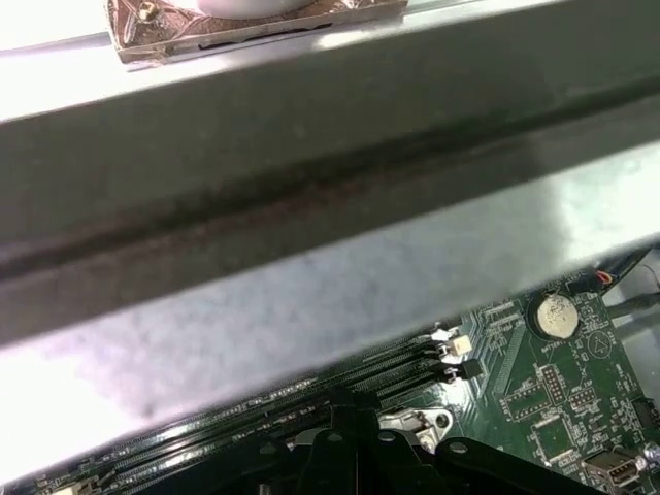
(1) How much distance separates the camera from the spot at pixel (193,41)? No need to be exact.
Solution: It's about 21 centimeters away.
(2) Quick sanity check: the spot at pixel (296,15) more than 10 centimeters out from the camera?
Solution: Yep
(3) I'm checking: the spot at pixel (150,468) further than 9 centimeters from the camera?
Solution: Yep
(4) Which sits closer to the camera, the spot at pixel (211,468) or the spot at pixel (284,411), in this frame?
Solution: The spot at pixel (211,468) is nearer the lens.
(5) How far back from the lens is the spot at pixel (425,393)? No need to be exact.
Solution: Close to 17 centimeters.
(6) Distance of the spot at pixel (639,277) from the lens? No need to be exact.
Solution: 22 centimeters, roughly.
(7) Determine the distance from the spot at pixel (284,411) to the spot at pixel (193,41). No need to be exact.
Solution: Somewhere around 19 centimeters.
